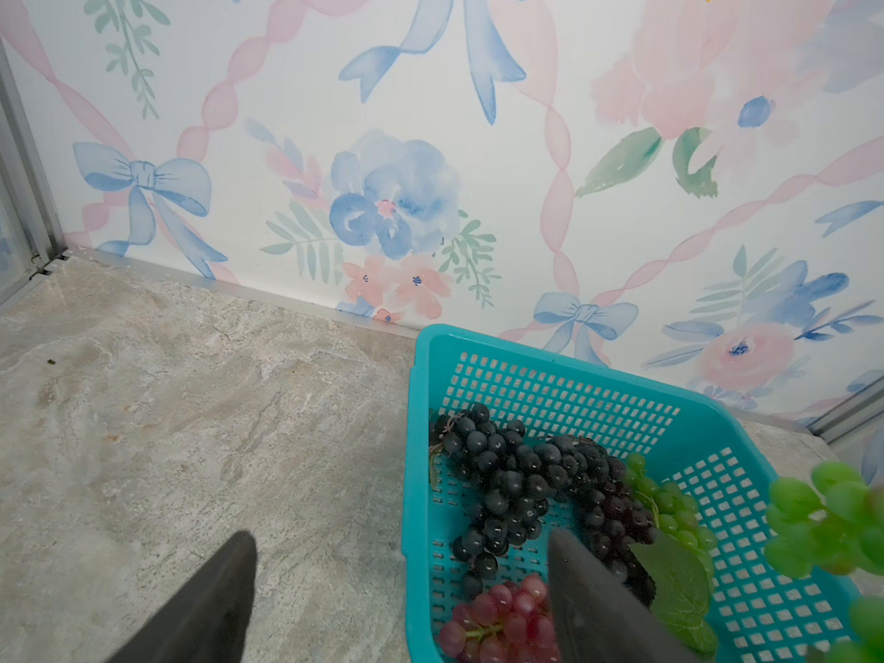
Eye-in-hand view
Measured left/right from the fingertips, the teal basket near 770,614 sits 305 mm right.
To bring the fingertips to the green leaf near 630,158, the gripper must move 240 mm right, 56 mm up and 375 mm forward.
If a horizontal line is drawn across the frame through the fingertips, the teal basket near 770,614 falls below it.
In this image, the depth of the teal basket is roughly 316 mm.
